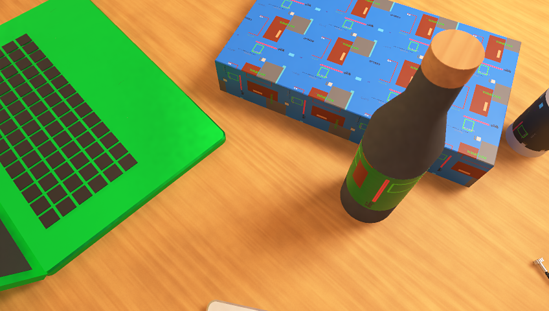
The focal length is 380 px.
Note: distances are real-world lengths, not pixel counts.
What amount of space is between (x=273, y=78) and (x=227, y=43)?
0.244 ft

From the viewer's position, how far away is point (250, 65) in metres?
0.43

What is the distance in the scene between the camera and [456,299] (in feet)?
1.23

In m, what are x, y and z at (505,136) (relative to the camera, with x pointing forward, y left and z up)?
(0.461, -0.277, 0.023)

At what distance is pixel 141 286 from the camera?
0.38m

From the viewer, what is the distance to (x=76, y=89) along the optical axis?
0.47 metres

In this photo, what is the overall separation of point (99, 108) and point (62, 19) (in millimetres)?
167

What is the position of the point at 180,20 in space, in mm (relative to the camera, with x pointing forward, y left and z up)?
(544, 134, 192)

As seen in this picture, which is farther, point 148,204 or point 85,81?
point 85,81

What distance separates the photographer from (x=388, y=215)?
41.1 cm

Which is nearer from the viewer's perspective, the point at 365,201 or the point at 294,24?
the point at 365,201

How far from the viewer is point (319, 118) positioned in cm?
44.4

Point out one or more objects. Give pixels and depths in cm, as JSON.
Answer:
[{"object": "box", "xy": [364, 70], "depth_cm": 43.3}, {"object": "laptop", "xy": [83, 135], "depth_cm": 44.1}, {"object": "bottle", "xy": [409, 129], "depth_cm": 26.6}]

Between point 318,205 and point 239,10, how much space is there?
31.3cm

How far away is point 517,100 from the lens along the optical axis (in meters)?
0.48

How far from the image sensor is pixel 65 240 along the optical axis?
386mm

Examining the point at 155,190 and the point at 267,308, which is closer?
the point at 267,308

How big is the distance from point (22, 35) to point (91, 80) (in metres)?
0.13
